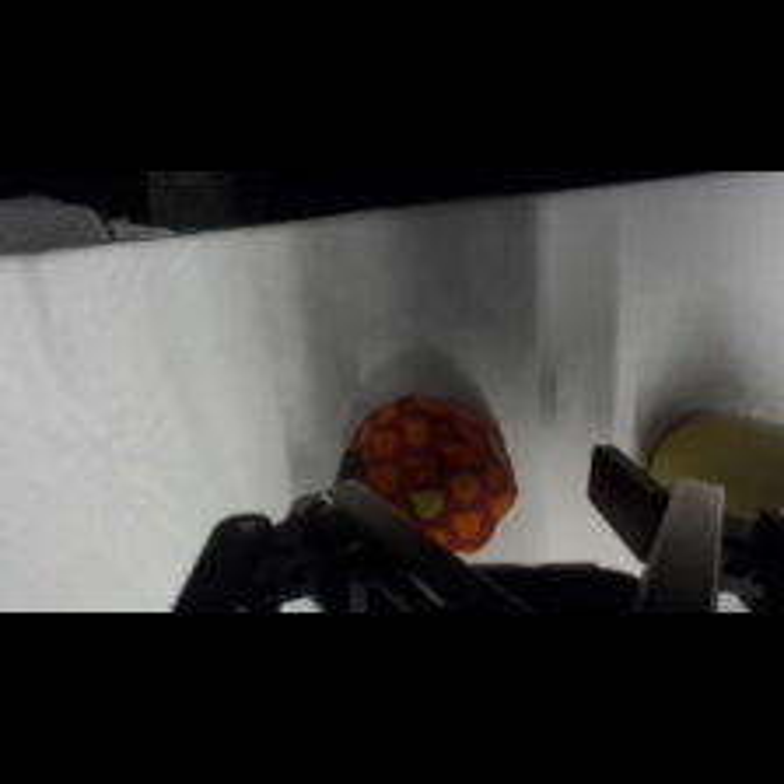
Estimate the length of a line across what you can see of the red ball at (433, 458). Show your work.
True size ≈ 6.3 cm
Edge pixels: (374, 411), (502, 513)
Apparent size = √((502 − 374)² + (513 − 411)²) = 164 px
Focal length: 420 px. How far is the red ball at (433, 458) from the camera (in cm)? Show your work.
Distance from the camera = focal length × true size ÷ apparent size = 420 × 6.3 ÷ 164 = 16.1 cm
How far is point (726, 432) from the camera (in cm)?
17.7
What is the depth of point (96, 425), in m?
0.195
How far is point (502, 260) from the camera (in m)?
0.184
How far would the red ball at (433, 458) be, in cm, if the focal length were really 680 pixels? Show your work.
Distance from the camera = focal length × true size ÷ apparent size = 680 × 6.3 ÷ 164 = 26.1 cm
